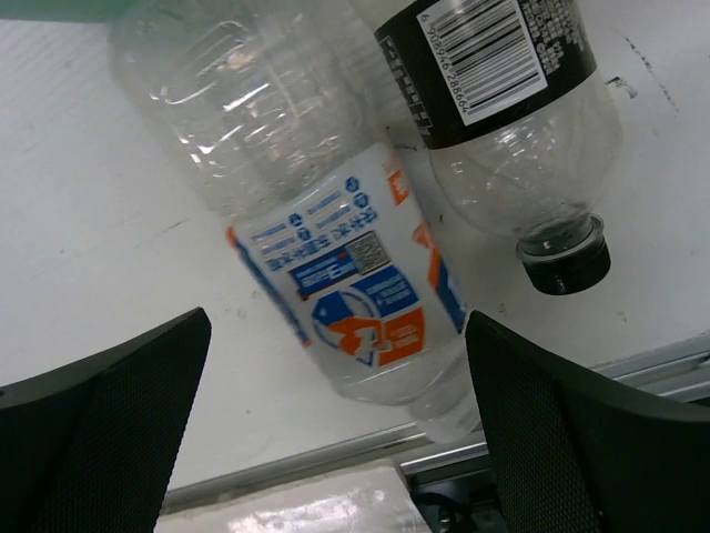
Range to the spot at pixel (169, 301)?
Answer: 231 mm
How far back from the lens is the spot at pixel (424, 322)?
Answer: 147 mm
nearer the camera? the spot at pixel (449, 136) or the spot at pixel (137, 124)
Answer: the spot at pixel (449, 136)
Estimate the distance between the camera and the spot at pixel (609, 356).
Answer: 213 mm
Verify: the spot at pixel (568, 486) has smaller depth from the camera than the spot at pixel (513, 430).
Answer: yes
